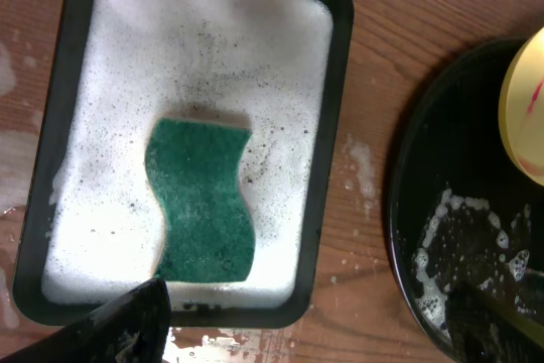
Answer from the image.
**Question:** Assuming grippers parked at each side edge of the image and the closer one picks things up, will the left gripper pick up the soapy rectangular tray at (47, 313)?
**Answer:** Yes

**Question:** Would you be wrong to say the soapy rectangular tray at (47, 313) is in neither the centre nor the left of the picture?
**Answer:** Yes

